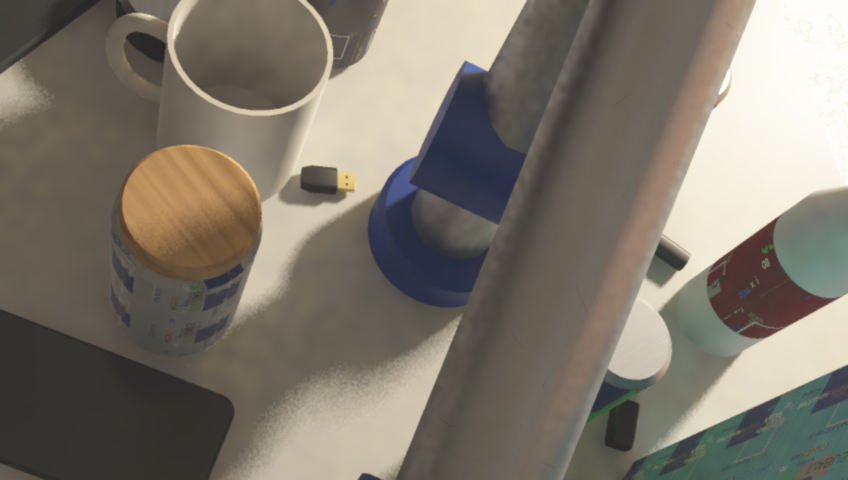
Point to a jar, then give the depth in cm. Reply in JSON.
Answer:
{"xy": [182, 248], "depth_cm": 47.7}

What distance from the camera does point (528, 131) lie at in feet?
1.699

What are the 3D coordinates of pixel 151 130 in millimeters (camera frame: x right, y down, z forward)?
(-172, -69, 641)

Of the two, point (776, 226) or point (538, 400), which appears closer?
point (538, 400)

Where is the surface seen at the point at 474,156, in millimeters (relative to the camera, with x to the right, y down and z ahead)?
(26, -43, 527)

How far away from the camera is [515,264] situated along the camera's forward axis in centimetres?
35.6

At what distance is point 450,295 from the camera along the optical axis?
62.5cm

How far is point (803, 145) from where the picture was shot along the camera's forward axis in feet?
2.603

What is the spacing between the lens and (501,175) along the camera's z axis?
52.9 centimetres

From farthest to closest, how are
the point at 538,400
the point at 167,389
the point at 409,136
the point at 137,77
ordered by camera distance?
the point at 409,136 > the point at 137,77 > the point at 167,389 > the point at 538,400

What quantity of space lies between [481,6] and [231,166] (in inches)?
12.67

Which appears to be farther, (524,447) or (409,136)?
(409,136)

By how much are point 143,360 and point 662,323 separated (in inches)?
11.43

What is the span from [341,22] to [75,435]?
11.58 inches

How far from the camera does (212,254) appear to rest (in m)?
0.480

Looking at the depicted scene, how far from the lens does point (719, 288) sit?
64.9cm

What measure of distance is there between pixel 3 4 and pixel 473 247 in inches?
13.02

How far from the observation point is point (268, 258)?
628 millimetres

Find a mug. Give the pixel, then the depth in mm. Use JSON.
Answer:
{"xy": [237, 73], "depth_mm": 653}
